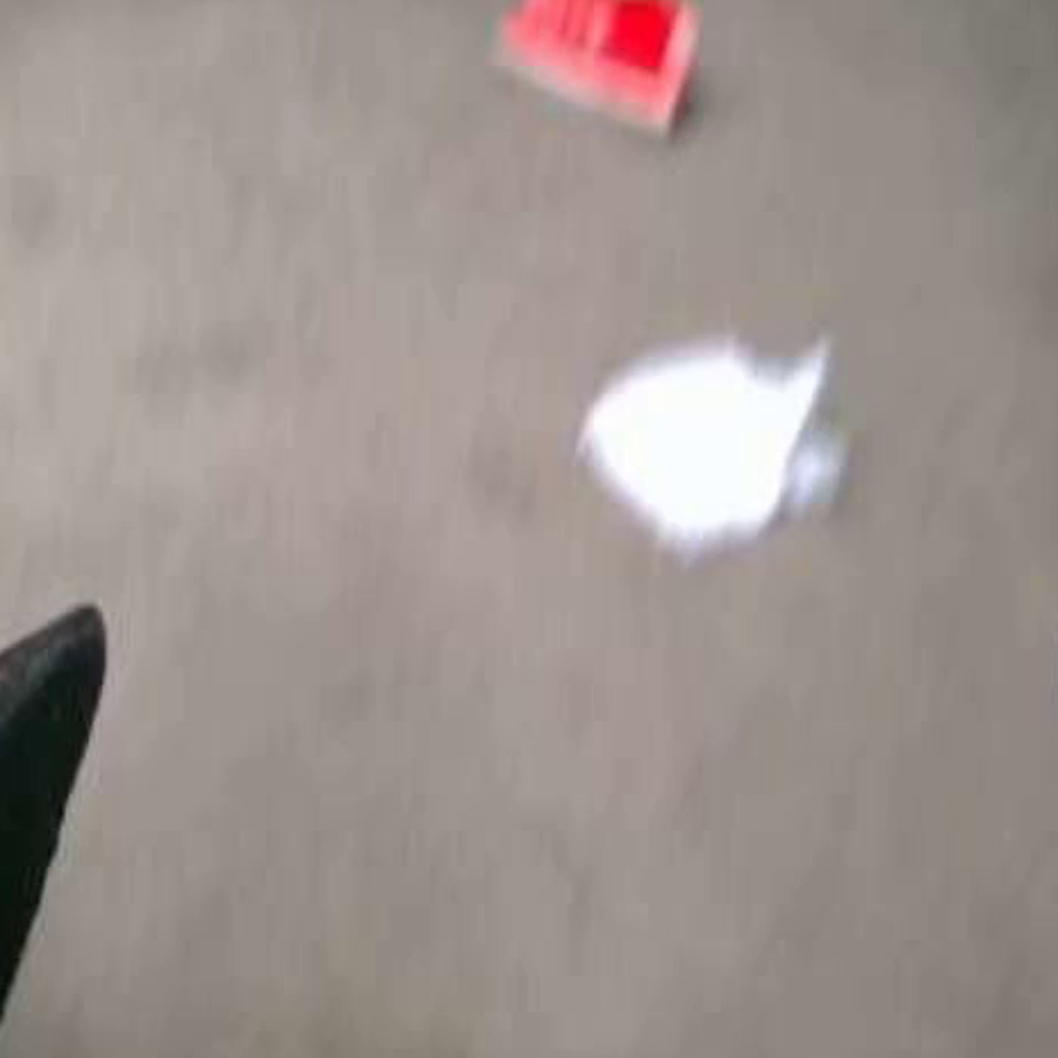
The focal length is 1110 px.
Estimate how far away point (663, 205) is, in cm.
70.8
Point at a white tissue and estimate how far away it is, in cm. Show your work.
Position in the image: (715, 442)
Endpoints: (590, 465), (831, 427)
Apparent span = sqrt((831 - 590)^2 + (465 - 427)^2) = 244 px
True span ≈ 12.7 cm
Distance = focal length * true span / apparent span = 1110 * 12.7 / 244 = 57.8 cm
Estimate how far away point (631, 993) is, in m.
0.38
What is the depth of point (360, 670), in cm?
46.7
